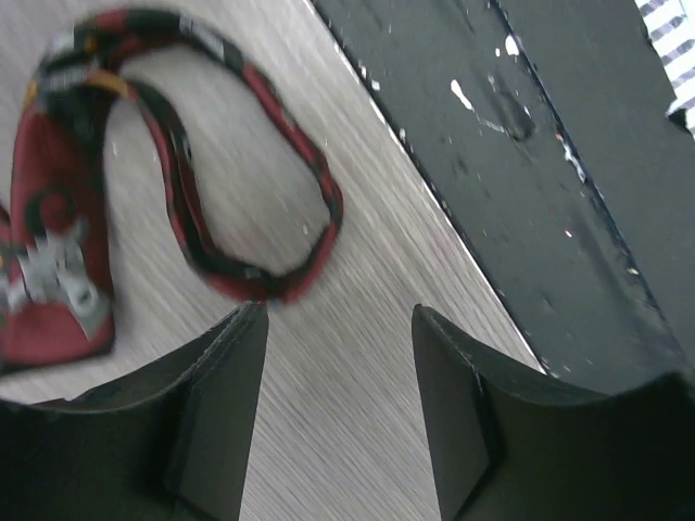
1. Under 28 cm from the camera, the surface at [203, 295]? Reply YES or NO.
YES.
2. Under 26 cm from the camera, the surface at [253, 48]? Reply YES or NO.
YES.
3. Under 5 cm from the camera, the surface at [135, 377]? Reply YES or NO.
NO.
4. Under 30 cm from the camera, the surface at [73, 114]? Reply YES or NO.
YES.
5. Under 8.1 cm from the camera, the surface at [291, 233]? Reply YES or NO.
NO.
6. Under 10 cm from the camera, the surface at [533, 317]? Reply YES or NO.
NO.
